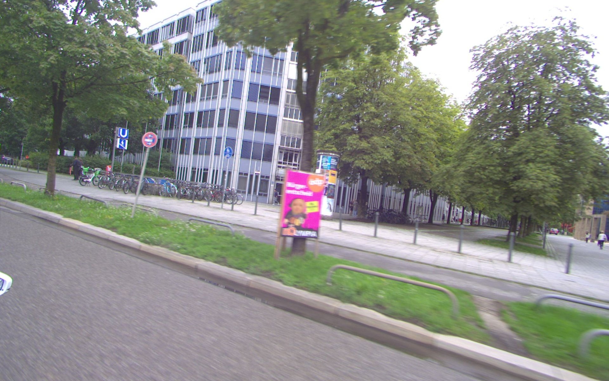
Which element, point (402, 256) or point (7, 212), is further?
point (7, 212)

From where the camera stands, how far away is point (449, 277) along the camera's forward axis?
6.89 metres

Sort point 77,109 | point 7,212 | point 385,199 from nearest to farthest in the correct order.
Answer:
point 7,212
point 77,109
point 385,199

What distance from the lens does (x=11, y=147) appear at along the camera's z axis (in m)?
64.8

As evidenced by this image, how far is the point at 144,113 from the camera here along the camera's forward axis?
12.4 meters

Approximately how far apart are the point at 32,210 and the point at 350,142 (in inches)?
601

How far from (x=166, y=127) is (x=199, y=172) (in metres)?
10.5

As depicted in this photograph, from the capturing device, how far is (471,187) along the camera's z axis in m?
18.6

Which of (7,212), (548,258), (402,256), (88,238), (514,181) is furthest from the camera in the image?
(514,181)

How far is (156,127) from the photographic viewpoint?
3749 centimetres

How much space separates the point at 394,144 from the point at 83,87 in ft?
55.3

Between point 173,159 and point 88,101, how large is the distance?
94.9 feet

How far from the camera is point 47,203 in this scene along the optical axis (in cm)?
1020

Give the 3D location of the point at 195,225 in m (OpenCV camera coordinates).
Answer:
(-3.00, 0.70, 8.52)

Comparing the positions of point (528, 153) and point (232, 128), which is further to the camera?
point (232, 128)

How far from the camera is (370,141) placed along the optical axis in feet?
68.3

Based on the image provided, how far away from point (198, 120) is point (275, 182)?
38.8 feet

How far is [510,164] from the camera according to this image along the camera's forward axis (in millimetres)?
16952

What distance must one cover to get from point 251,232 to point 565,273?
30.6 ft

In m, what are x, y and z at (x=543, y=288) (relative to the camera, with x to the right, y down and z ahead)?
(5.16, 1.86, 6.79)

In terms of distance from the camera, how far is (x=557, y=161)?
1570cm

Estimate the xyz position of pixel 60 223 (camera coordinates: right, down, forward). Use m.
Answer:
(-6.51, 0.61, 8.29)

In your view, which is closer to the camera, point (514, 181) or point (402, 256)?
point (402, 256)
